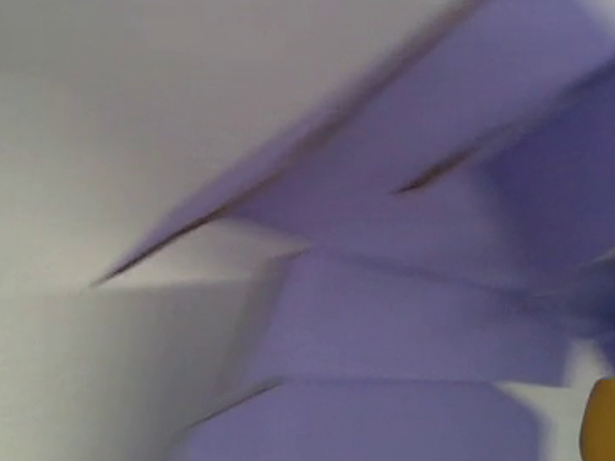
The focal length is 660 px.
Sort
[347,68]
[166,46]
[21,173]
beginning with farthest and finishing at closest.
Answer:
[347,68] → [166,46] → [21,173]

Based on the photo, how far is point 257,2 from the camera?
254mm

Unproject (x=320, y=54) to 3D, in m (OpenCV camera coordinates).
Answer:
(0.005, -0.072, 0.269)

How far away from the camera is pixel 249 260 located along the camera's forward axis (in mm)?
249

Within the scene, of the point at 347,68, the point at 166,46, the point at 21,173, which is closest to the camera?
the point at 21,173

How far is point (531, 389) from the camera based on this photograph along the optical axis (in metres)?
0.312

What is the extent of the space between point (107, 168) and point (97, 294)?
0.139 ft

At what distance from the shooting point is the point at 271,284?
0.832ft

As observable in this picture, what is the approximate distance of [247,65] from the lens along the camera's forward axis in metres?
0.250

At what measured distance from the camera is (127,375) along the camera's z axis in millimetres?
222

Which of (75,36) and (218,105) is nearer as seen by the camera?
(75,36)

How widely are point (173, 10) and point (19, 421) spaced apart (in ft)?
0.485

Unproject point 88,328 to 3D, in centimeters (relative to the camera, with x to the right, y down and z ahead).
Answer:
(-7.2, 3.2, 21.5)

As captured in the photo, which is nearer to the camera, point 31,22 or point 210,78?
point 31,22

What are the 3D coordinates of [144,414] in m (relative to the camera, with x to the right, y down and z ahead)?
(-0.055, 0.061, 0.224)

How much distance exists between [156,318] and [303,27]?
0.129 metres

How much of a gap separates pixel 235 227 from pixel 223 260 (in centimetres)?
1.3

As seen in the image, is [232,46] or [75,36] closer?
[75,36]

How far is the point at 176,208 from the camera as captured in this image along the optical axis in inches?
9.18

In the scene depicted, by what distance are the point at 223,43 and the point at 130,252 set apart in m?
0.086

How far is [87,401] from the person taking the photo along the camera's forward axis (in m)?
0.214

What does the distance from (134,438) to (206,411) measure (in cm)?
2.7

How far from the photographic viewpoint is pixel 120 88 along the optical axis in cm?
22.3
